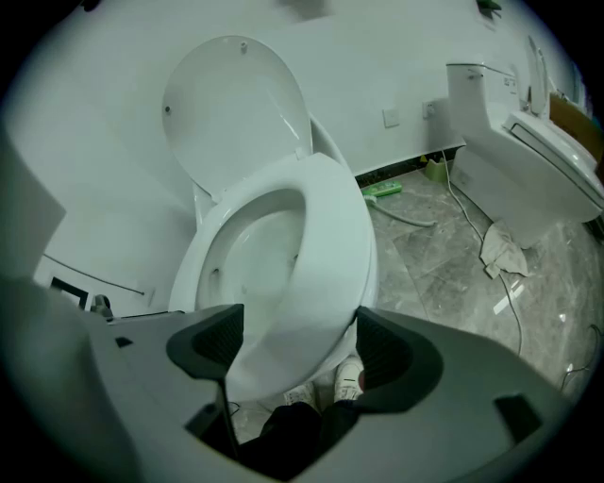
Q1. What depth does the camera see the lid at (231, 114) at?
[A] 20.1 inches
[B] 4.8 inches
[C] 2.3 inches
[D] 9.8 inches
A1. [D]

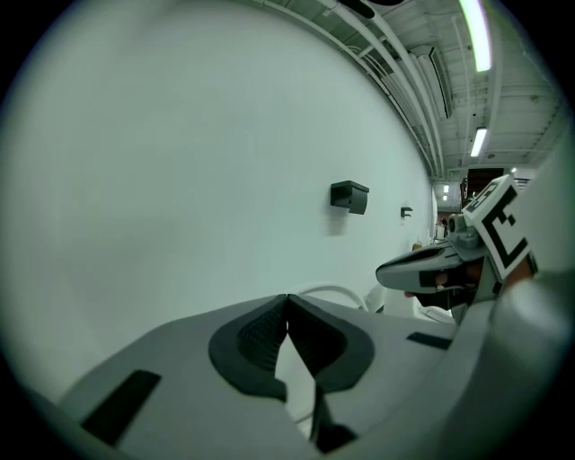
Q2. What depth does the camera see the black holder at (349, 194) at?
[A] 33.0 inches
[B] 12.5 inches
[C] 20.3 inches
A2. [C]

